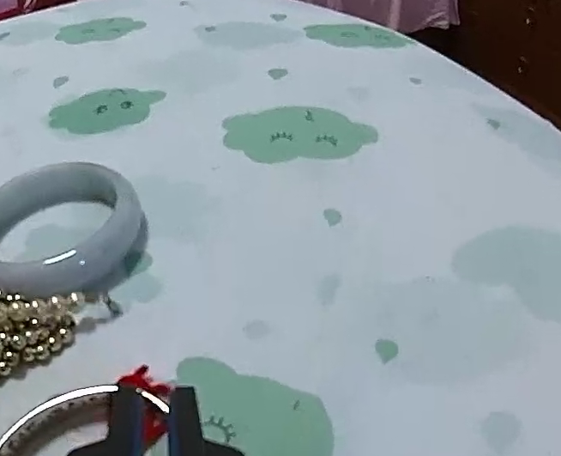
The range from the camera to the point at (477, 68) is 58.6in.
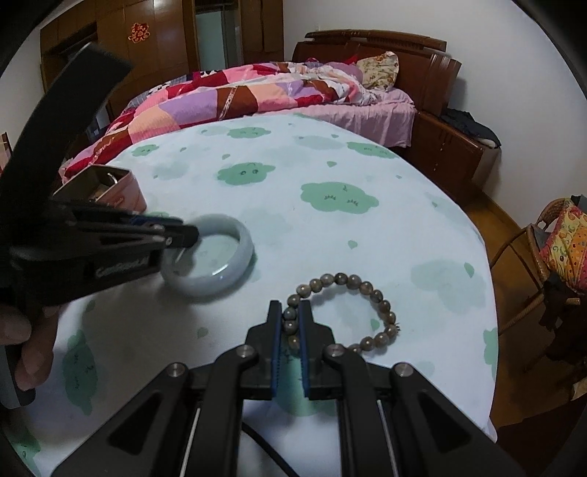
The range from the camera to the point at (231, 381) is 2.5in.
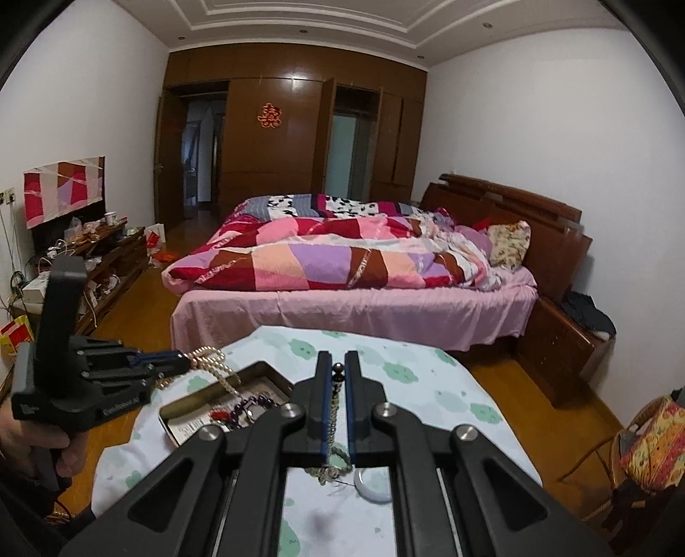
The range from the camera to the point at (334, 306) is 40.1in.
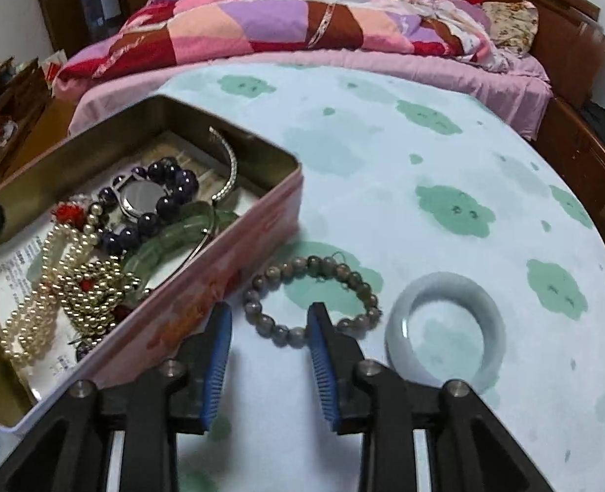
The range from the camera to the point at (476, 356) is 5.6in.
